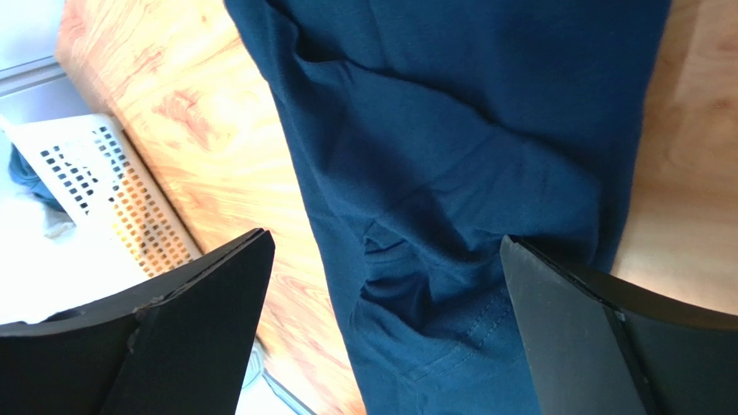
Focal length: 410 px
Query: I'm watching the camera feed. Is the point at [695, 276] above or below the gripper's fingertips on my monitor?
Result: below
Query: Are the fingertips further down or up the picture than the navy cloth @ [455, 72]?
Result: down
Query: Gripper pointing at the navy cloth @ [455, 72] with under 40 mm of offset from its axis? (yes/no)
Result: no
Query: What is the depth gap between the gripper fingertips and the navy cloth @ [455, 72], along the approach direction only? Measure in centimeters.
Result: about 1.8 cm
